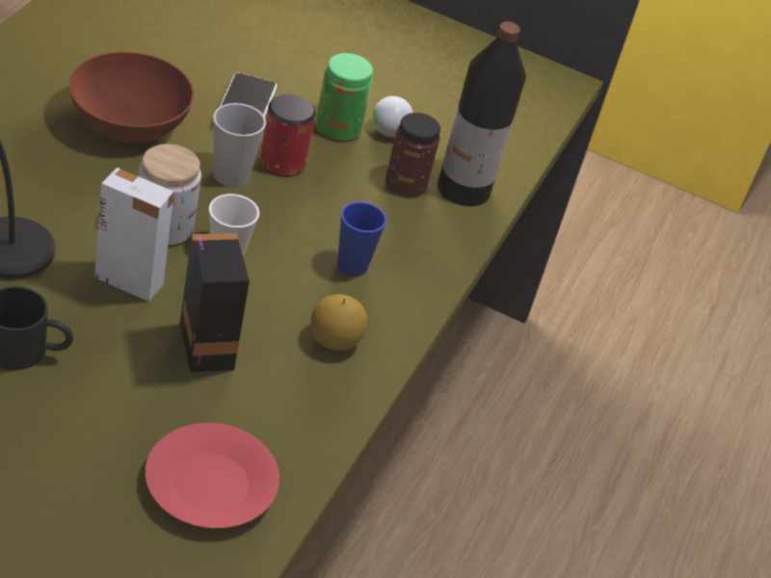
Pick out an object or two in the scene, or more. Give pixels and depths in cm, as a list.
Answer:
- cup [233, 217]: 222.7 cm
- bottle [483, 120]: 229.2 cm

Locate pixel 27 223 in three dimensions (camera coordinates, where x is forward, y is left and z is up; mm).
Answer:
(2168, 511, 94)

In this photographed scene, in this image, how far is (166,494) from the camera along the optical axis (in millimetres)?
1873

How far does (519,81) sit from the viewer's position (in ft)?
7.423

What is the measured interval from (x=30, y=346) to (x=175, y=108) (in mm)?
584

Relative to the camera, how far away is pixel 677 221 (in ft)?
11.475

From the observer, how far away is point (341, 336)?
2079 mm

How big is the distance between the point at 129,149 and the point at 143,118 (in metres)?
0.080

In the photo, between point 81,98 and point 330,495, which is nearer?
point 330,495

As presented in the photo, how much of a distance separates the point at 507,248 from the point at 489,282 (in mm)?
106

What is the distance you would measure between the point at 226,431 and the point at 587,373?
4.196 feet

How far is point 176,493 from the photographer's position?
1887 millimetres

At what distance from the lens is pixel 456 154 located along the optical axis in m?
2.354

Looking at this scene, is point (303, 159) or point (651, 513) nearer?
point (303, 159)

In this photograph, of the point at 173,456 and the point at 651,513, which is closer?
the point at 173,456

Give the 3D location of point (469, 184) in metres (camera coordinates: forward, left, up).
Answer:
(2.376, -0.132, 0.164)

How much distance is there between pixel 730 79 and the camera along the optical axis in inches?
132.47

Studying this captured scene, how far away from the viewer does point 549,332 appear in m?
3.145
